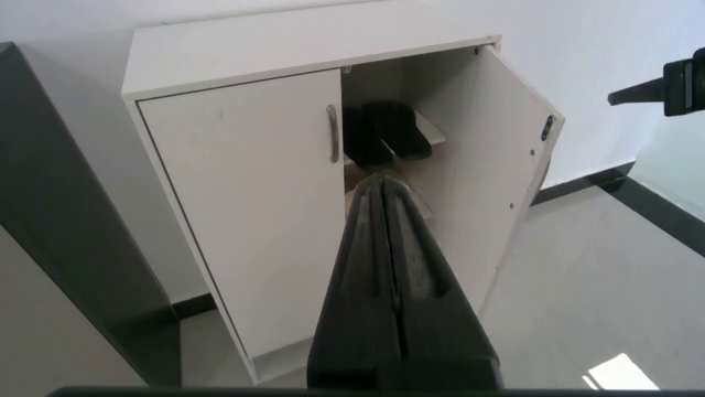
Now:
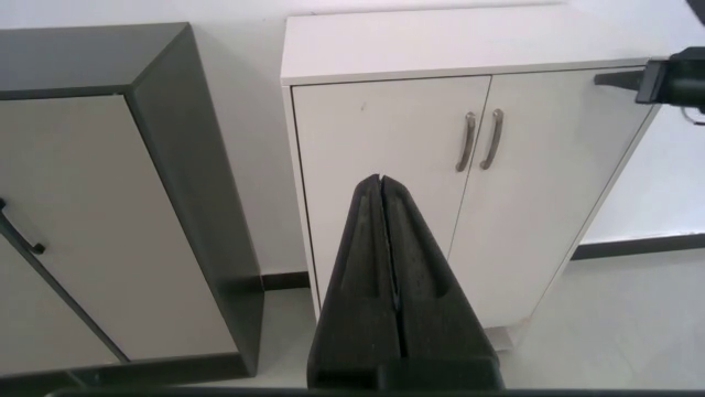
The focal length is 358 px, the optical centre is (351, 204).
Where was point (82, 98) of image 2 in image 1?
out of view
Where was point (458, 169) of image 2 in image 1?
[333, 160]
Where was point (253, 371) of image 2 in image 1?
out of view
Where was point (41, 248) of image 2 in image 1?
out of view
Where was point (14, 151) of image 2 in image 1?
out of view
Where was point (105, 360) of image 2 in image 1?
out of view
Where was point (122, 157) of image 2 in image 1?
out of view
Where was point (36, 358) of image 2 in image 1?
out of view
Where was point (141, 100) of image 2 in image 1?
out of view
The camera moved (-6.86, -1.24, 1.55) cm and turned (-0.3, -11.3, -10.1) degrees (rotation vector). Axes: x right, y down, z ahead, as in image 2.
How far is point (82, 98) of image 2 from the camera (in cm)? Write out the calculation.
In image 1: out of view, so can't triangulate
Depth ≈ 41.7 cm
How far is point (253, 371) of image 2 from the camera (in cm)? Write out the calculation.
In image 1: out of view, so can't triangulate
Depth ≈ 89.4 cm
